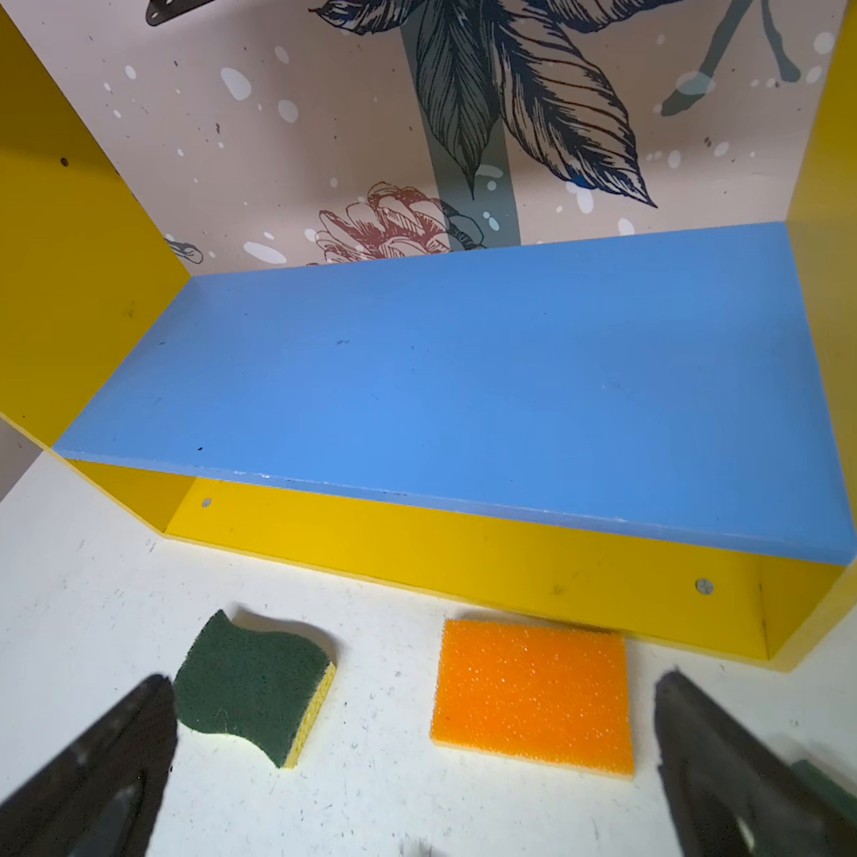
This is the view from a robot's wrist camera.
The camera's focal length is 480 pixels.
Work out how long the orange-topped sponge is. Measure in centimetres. 11.3 centimeters
